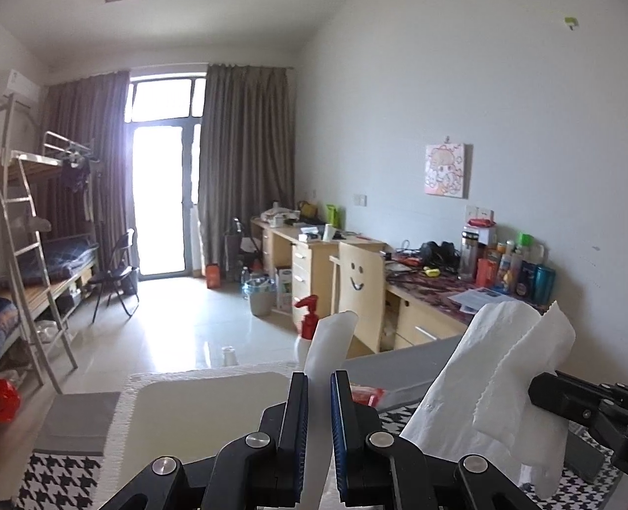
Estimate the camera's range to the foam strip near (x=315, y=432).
~4.3 inches
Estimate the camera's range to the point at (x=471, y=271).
~48.3 inches
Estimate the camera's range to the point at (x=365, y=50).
~83.8 inches
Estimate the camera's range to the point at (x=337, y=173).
~109.1 inches
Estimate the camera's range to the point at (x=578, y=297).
~33.8 inches
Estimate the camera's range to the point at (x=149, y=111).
~124.4 inches
